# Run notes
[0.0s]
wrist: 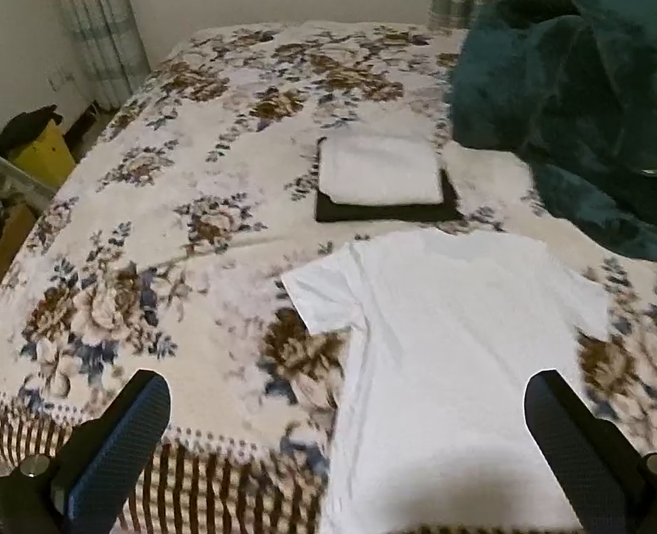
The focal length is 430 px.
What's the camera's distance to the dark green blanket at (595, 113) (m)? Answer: Around 1.07m.
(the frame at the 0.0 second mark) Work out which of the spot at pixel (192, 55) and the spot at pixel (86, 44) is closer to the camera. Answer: The spot at pixel (192, 55).
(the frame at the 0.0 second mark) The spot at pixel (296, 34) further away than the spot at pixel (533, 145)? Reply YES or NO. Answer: YES.
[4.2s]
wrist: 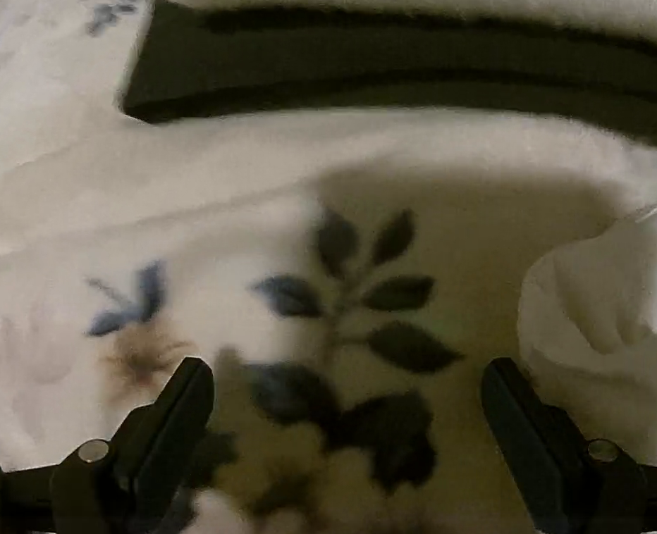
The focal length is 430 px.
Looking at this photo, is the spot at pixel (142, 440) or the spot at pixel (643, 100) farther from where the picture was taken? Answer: The spot at pixel (643, 100).
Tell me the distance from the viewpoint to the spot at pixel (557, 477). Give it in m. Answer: Around 0.07m.
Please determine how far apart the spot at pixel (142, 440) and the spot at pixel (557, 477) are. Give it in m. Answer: Around 0.08m.
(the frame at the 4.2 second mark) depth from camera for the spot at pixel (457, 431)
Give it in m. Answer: Around 0.13m.
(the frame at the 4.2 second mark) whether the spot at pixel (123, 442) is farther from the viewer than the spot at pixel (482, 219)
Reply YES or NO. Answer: NO.
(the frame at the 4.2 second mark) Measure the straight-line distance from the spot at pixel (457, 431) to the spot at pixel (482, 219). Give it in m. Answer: Around 0.07m.
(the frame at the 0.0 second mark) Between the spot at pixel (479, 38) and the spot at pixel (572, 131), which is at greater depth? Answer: The spot at pixel (479, 38).
